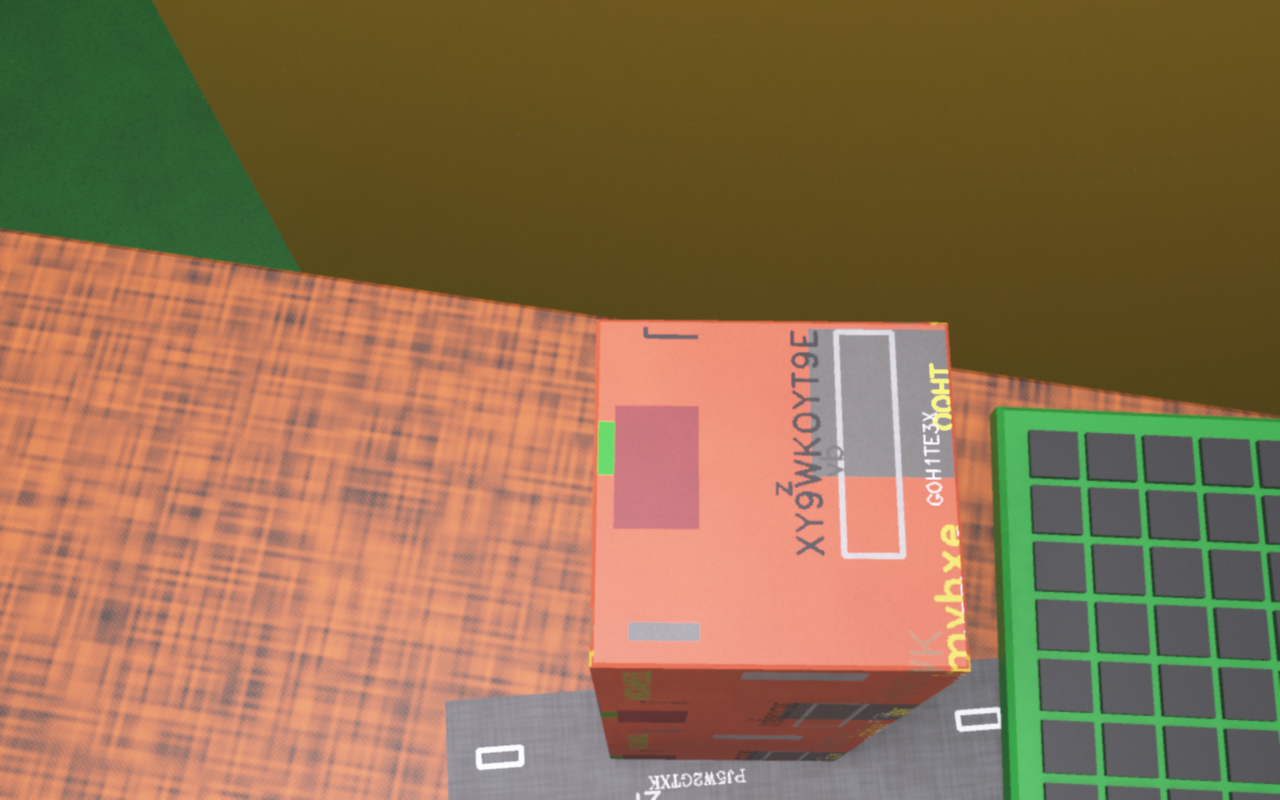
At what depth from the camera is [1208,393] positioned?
99.9cm

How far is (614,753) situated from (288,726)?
0.356 ft

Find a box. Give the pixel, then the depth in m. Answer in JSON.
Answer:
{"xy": [772, 535], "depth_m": 0.272}

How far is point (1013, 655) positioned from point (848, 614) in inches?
7.99

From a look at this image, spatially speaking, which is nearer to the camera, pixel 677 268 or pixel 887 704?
pixel 887 704

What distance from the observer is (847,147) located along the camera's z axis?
0.760 metres

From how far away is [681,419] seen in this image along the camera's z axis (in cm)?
28.0

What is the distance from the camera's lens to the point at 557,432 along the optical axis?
489mm

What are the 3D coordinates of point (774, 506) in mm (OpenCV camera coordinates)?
(26, 21, 274)

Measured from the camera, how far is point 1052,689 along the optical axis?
1.453 ft

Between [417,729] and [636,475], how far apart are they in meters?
0.214

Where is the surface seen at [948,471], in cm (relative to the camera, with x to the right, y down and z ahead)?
(6.0, 1.4, 27.7)

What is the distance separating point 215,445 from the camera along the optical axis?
48.8 cm

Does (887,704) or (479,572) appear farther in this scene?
(479,572)

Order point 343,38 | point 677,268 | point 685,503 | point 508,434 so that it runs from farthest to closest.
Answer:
point 677,268, point 343,38, point 508,434, point 685,503

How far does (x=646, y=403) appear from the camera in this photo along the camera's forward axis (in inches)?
11.07

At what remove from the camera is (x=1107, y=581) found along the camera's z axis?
1.490 ft
